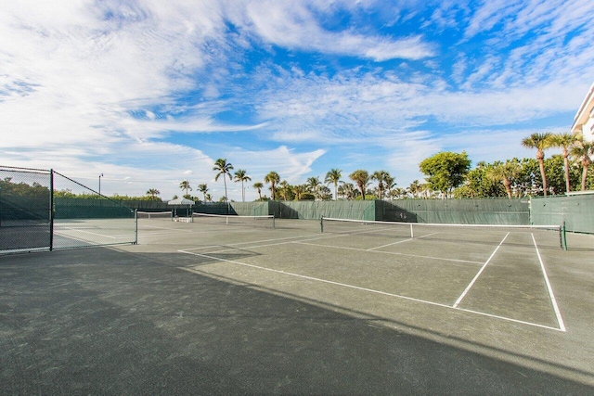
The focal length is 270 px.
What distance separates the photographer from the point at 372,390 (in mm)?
2588

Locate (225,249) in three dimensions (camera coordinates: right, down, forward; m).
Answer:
(-2.85, 2.08, 10.99)

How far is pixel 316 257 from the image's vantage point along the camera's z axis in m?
9.49

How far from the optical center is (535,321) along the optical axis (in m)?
4.21

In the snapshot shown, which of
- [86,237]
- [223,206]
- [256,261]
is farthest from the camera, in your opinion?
[223,206]

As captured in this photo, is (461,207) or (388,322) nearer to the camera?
(388,322)

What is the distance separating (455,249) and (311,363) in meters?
11.0

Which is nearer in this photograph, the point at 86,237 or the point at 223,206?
the point at 86,237

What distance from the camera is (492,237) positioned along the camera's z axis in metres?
16.5

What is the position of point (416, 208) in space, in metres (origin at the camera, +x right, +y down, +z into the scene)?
(14.08, 1.20, 32.38)

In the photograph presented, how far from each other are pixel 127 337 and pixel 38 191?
1173cm

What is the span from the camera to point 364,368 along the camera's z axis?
294 cm

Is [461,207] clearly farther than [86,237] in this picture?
Yes

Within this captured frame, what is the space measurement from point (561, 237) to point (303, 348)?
14.7m

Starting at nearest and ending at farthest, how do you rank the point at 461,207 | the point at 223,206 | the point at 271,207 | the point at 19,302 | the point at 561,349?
the point at 561,349
the point at 19,302
the point at 461,207
the point at 271,207
the point at 223,206

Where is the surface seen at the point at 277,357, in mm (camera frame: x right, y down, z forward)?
(-217, 1823, 3133)

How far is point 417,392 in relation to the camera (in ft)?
8.41

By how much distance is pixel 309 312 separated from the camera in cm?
451

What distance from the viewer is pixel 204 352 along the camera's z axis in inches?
127

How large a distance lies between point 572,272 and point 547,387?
23.0 ft

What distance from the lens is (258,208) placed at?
144 ft

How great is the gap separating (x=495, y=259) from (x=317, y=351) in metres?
9.04

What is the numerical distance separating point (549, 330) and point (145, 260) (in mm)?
9872
